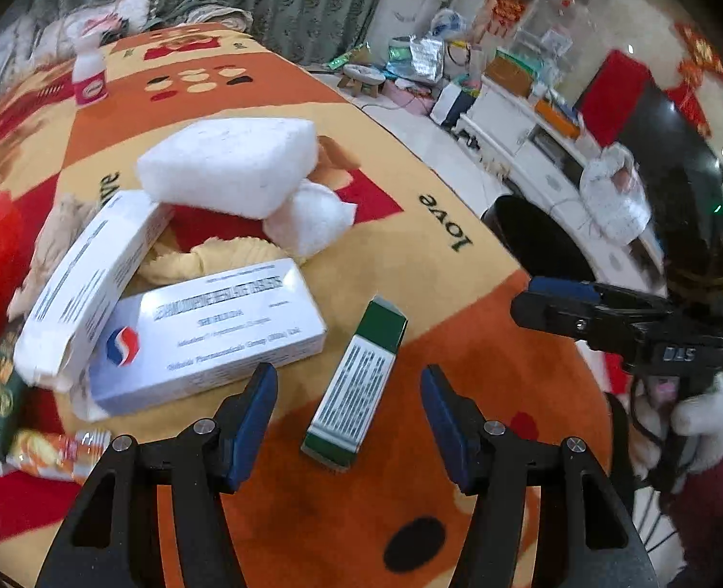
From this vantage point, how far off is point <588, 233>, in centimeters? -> 119.5 cm
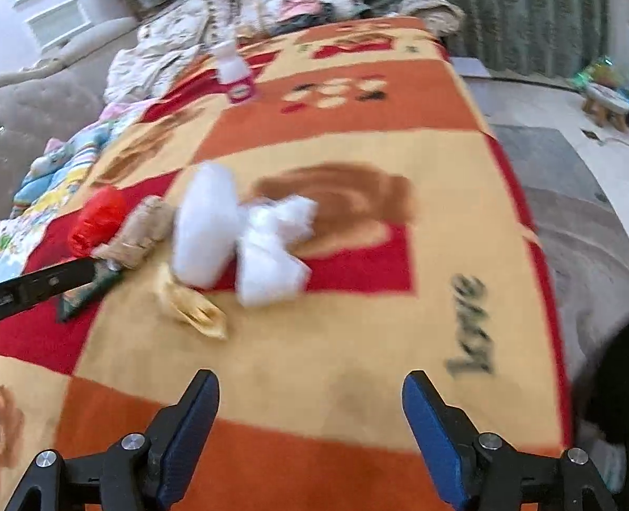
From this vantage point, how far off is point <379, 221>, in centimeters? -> 22.0 cm
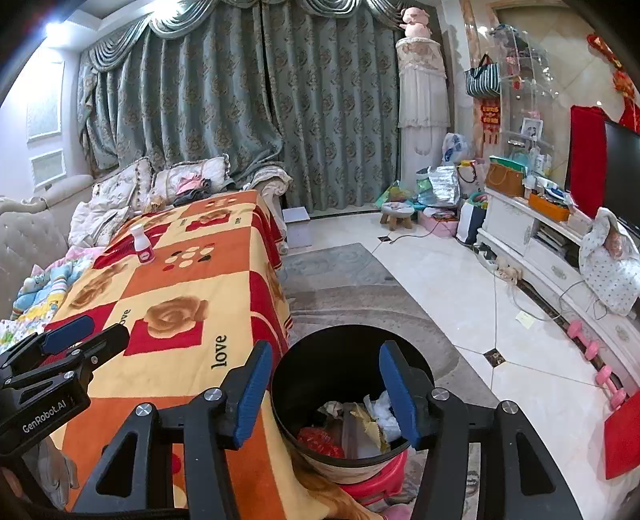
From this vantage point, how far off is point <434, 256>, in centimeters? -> 146.8 cm
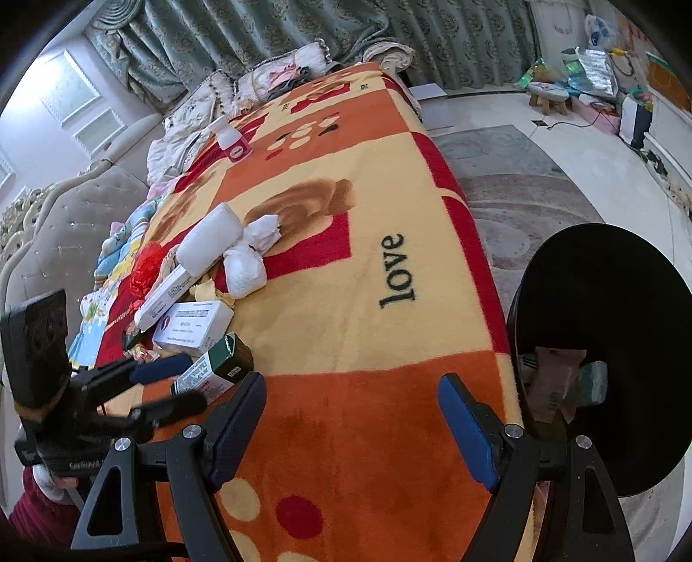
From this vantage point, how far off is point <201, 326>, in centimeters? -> 19.3 cm
